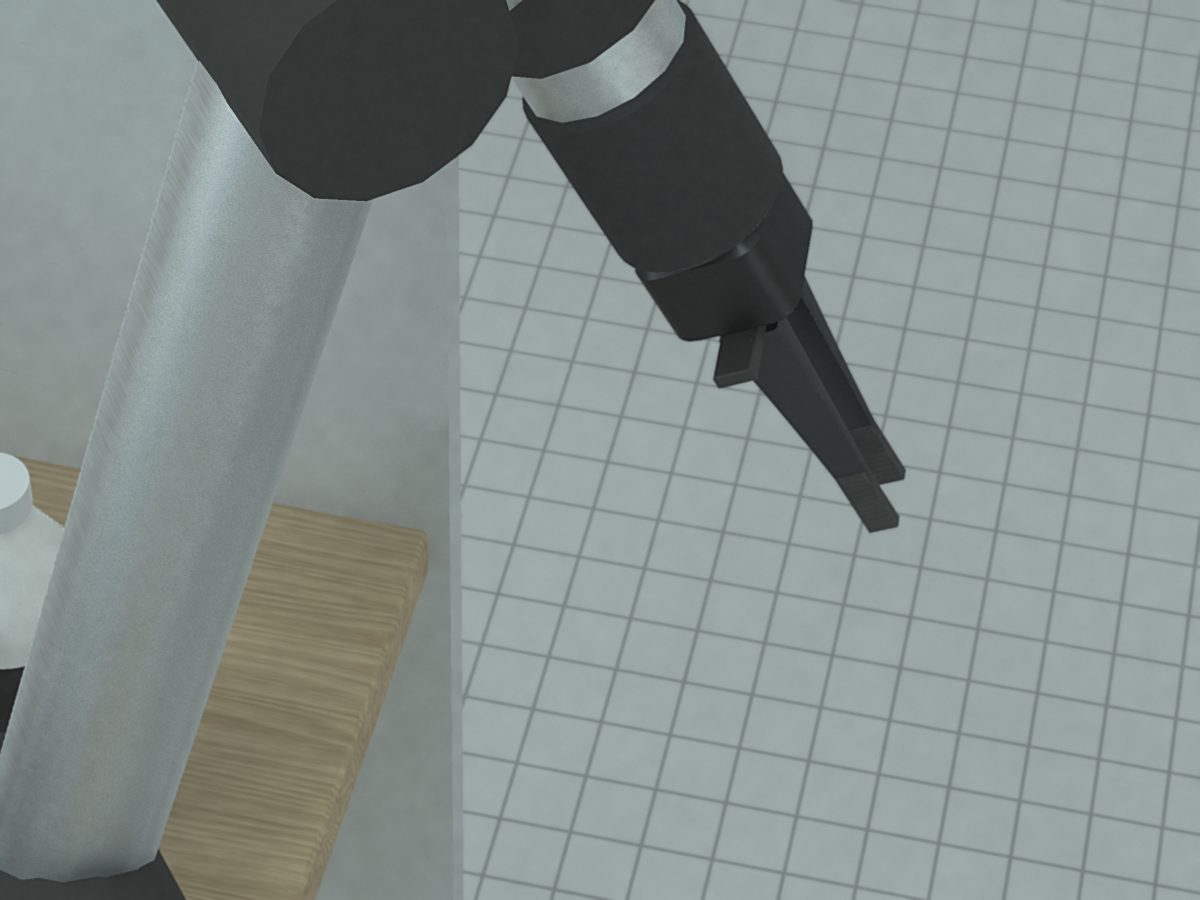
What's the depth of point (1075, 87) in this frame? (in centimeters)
285cm
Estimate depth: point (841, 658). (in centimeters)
239cm
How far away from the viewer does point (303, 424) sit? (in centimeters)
138cm
